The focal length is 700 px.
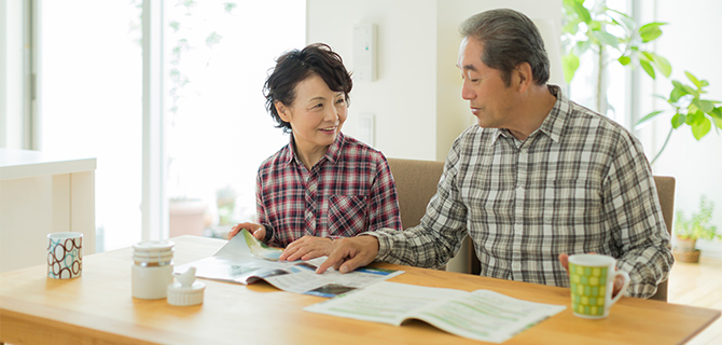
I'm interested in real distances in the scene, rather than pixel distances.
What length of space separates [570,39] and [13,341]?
4114mm

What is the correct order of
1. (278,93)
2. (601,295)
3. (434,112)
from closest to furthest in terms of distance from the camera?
(601,295) < (278,93) < (434,112)

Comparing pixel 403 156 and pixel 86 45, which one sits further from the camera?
pixel 86 45

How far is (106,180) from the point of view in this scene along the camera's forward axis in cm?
424

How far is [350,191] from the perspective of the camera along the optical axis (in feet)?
6.36

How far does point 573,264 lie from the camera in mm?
1157

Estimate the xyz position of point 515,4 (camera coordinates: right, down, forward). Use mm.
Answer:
(626, -678, 2828)

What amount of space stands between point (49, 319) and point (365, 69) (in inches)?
70.0

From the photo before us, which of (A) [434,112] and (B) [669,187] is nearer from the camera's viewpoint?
(B) [669,187]

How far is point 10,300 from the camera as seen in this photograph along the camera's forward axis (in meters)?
1.30

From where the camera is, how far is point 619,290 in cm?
128

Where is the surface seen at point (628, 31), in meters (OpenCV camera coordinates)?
(1.81, -0.95, 4.73)

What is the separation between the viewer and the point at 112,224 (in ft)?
14.0

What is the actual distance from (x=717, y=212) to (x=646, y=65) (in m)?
1.56

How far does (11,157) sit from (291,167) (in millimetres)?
1290

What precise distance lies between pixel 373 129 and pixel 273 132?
1003 mm

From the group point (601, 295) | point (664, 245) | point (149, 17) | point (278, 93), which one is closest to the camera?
point (601, 295)

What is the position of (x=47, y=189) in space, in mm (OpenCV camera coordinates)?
(-1160, 62, 2590)

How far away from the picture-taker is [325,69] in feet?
6.20

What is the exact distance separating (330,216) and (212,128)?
2.09m

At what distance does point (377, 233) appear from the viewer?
5.34 feet

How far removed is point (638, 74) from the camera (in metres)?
5.00

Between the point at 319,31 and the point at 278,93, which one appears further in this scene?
the point at 319,31
